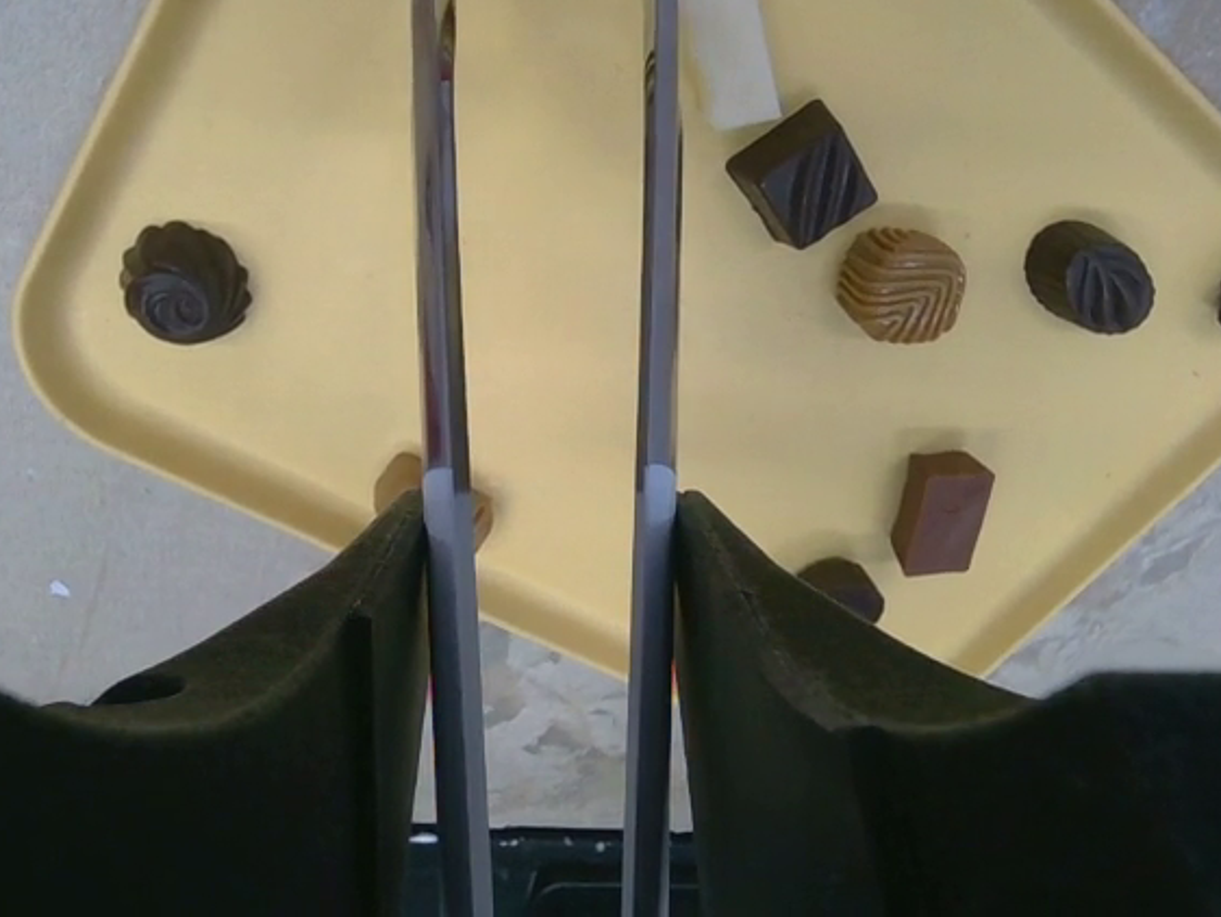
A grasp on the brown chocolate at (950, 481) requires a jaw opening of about 2.3 centimeters.
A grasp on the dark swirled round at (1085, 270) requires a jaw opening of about 2.3 centimeters.
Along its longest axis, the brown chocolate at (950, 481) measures 3.8 centimeters.
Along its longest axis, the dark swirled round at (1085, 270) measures 3.5 centimeters.
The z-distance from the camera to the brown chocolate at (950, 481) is 26.7 centimeters.
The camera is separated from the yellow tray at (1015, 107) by 23.1 centimeters.
